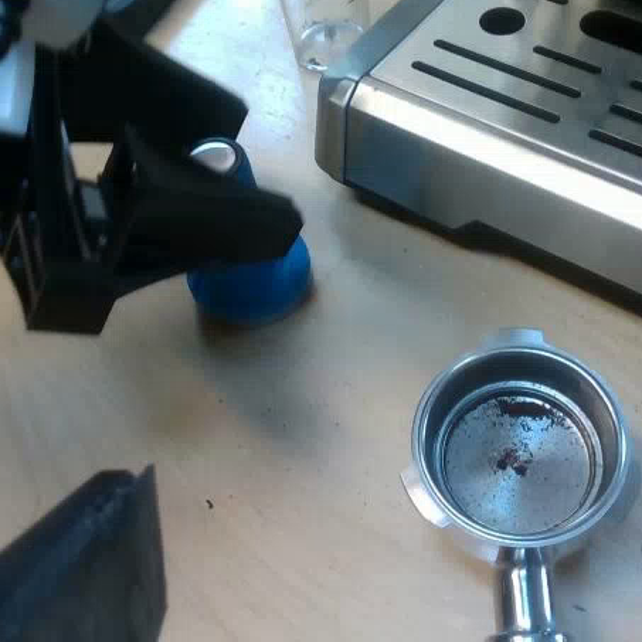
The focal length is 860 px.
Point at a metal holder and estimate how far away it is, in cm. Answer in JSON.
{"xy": [519, 444], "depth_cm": 25.9}
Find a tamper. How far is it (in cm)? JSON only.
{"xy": [254, 274], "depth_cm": 33.3}
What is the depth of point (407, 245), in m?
0.367
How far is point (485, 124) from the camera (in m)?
0.325
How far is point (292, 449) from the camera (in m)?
0.316
